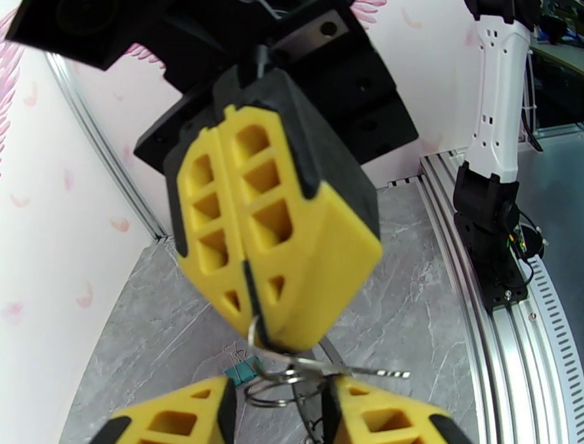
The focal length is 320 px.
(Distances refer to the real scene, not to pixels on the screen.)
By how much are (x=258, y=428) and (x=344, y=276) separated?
0.365 meters

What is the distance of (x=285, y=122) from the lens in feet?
0.259

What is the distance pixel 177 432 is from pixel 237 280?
0.157ft

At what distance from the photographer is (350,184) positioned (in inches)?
3.43

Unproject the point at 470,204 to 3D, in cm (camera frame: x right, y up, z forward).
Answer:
(22.0, 2.3, 35.0)

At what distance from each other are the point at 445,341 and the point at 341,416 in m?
0.348

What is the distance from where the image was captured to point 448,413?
0.892 ft

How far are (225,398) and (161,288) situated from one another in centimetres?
64.8

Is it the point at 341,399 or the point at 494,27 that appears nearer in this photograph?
the point at 341,399

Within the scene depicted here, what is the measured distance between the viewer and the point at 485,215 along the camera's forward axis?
1.084 feet

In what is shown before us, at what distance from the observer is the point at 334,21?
9.2 cm

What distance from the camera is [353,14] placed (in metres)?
0.091

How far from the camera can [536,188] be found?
46.4 cm

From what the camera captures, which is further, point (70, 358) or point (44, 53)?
point (44, 53)

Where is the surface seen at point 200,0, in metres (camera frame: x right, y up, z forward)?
(-0.033, 0.082, 0.092)

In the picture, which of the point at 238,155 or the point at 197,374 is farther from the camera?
the point at 197,374

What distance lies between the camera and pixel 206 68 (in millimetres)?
112

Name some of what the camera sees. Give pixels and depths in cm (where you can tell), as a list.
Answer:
- teal clip (239, 369): 41.3 cm
- keys (349, 369)
